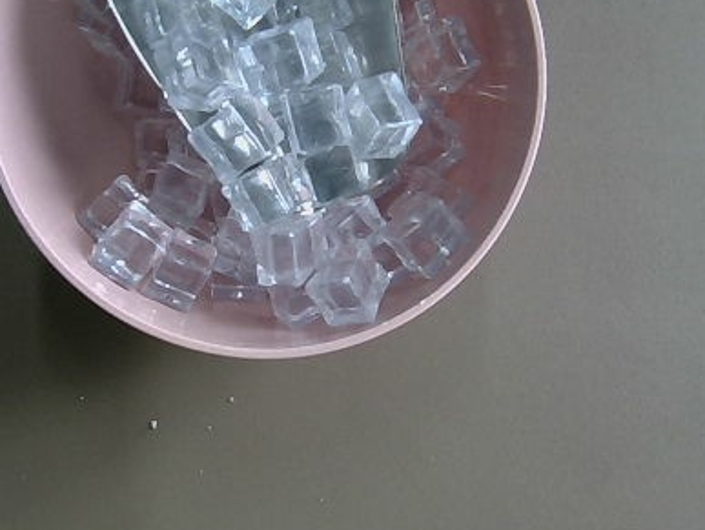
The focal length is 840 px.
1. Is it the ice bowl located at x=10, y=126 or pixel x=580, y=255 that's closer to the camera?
the ice bowl located at x=10, y=126
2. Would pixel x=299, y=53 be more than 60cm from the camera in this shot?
nope
